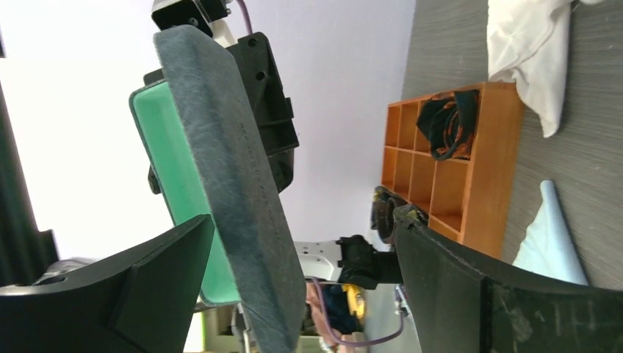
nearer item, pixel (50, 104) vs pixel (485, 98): Pixel (485, 98).
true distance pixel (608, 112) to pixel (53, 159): 45.2in.
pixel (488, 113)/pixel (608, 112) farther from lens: Pixel (488, 113).
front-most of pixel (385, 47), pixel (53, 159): Pixel (385, 47).
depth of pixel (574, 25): 11.1in.
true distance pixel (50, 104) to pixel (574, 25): 41.9in.
